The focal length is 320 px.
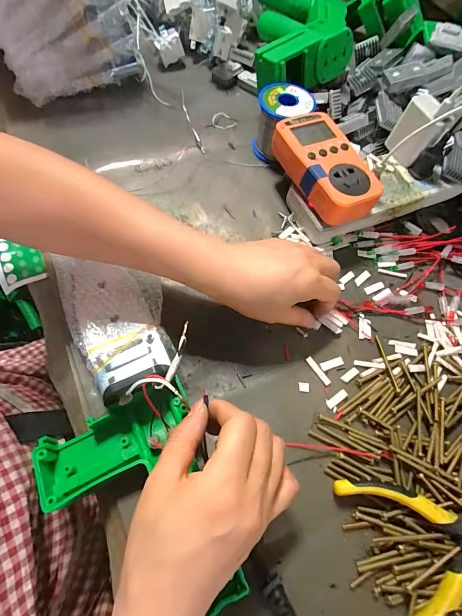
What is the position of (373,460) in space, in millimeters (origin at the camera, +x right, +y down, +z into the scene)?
(120, 128, 267)

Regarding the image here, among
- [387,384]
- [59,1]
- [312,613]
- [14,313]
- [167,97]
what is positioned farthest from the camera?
[14,313]

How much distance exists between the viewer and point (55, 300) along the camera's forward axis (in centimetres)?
32.5

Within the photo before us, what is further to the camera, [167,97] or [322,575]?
[167,97]

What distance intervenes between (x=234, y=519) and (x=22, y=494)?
0.575ft

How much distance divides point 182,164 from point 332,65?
0.753 ft

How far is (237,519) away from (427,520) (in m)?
0.176

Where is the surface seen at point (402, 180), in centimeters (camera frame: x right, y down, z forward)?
(19.8, -14.8, 36.8)

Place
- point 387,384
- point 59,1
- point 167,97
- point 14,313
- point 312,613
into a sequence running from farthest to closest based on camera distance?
point 14,313, point 167,97, point 59,1, point 387,384, point 312,613

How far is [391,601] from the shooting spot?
0.756 ft

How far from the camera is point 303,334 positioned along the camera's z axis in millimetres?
310

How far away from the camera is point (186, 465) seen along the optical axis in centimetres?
18.7

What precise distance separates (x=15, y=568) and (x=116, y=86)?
53.2cm

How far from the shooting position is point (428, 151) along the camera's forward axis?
0.355 metres

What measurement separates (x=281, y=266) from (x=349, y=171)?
14.5 centimetres

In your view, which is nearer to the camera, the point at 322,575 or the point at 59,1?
the point at 322,575

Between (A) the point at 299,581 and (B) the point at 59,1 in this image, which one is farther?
(B) the point at 59,1

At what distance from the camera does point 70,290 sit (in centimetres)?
29.4

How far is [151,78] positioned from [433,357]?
51.0 centimetres

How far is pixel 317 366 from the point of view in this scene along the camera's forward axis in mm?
299

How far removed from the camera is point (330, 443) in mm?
269

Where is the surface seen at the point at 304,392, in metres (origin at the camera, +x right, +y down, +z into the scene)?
(0.067, 0.077, 0.289)

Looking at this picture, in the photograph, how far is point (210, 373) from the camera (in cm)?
29.1
